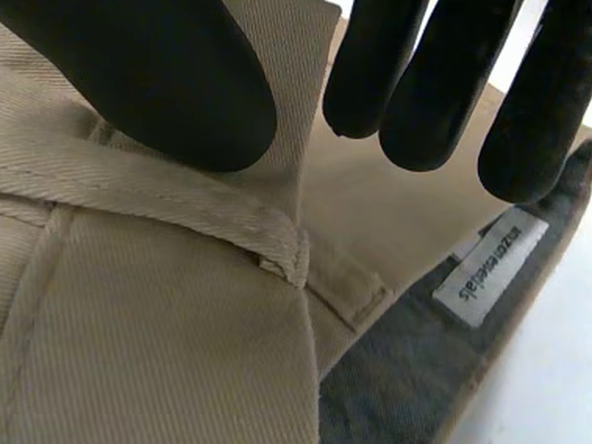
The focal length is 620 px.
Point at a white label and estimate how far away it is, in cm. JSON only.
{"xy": [489, 268], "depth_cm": 21.8}
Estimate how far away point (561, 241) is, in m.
0.24
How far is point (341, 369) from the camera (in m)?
0.17
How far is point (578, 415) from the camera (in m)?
0.18
